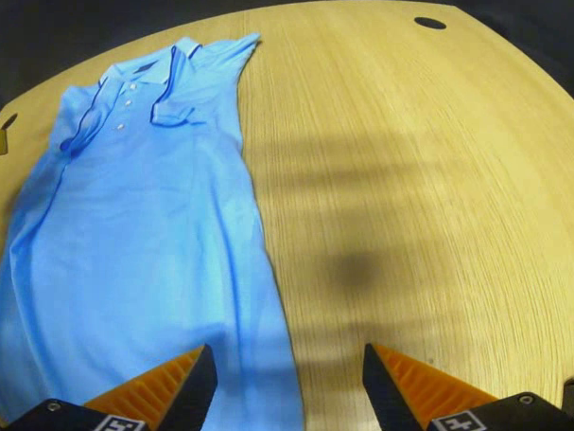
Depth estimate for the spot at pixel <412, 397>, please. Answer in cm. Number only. 8.5
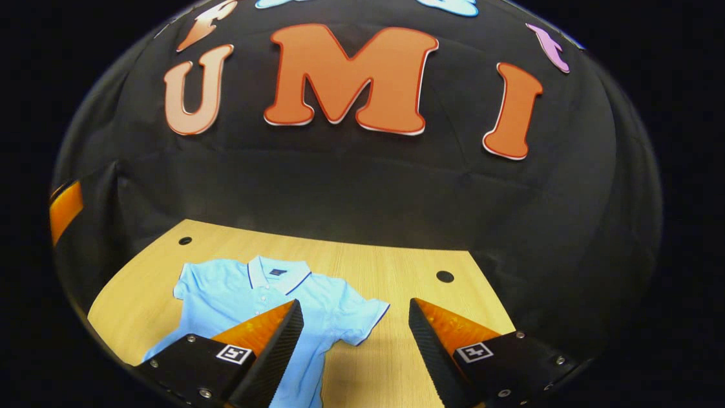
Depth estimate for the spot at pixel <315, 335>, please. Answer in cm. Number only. 28.4
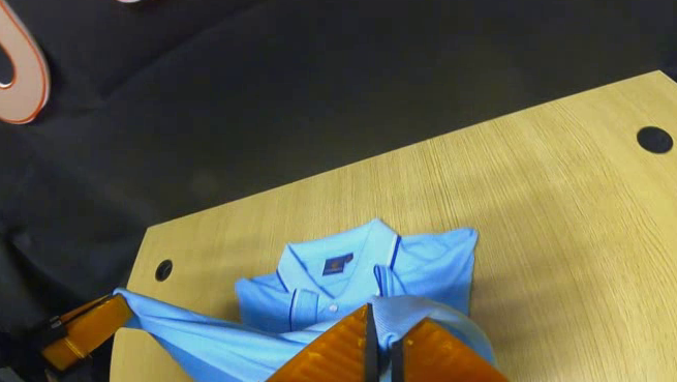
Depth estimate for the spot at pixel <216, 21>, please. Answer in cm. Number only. 26.7
